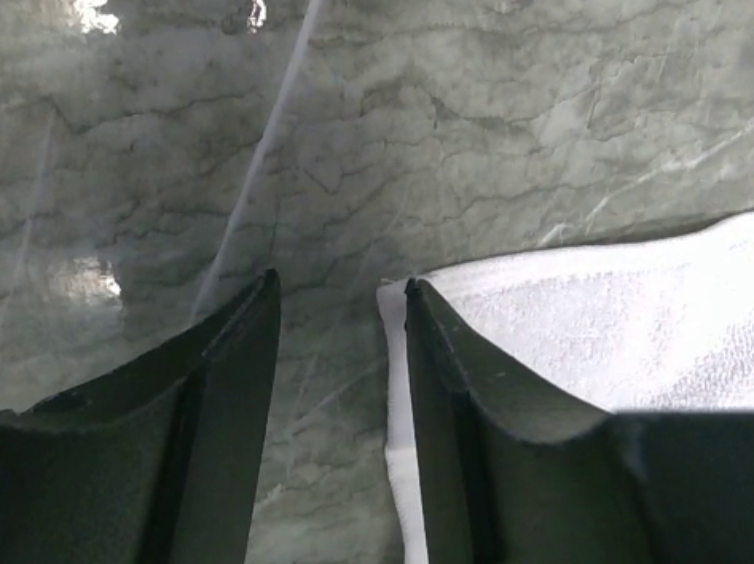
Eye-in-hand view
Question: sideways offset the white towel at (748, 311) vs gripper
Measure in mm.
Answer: right 130

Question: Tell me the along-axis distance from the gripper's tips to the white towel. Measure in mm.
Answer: 25

